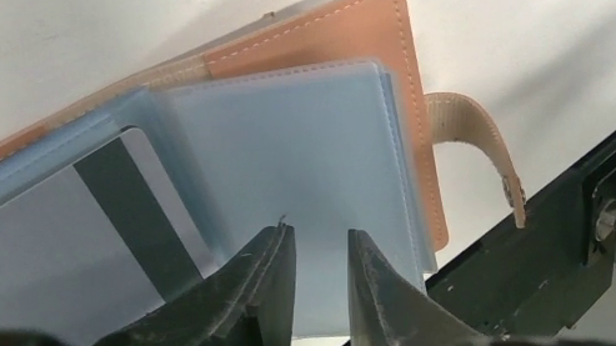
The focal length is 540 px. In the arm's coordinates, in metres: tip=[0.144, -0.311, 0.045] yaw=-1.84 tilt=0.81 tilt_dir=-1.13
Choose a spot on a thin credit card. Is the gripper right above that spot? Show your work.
Thin credit card: pixel (88, 251)
Going straight down, the gripper lands at: (310, 231)
Gap right in the picture ≈ -0.054 m
Gap up in the picture ≈ 0.003 m
Picture right, in the arm's axes = (cos(yaw), sin(yaw)) = (cos(-1.84), sin(-1.84)) = (-0.266, -0.964)
Picture up, in the arm's axes = (-sin(yaw), cos(yaw)) = (0.964, -0.266)
Move = gap right × picture right + gap up × picture up = -0.054 × (-0.266, -0.964) + 0.003 × (0.964, -0.266) = (0.017, 0.051) m
New position = tip + move = (0.144, -0.311) + (0.017, 0.051) = (0.161, -0.260) m
Length of the move = √(0.017² + 0.051²) = 0.054 m
Lined up (within 0.02 m)? 0.054 ≥ 0.02, so no
